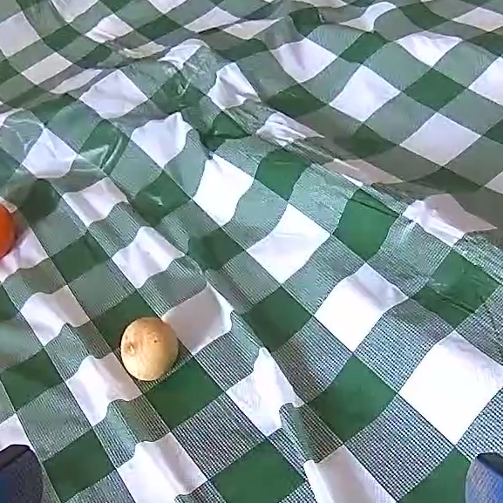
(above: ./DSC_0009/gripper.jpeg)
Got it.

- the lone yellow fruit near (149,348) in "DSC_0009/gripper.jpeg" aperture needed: 0.026 metres
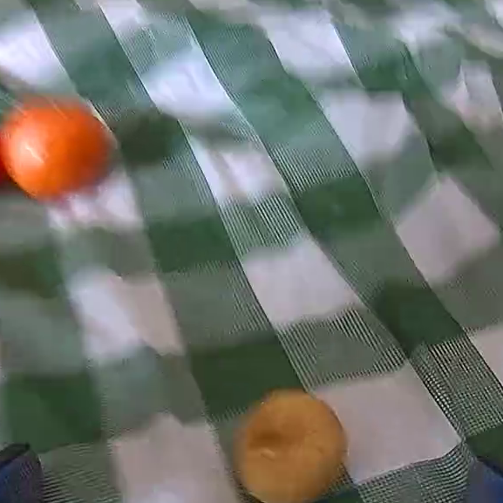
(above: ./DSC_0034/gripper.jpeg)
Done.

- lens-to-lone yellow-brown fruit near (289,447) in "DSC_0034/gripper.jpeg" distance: 0.139 metres
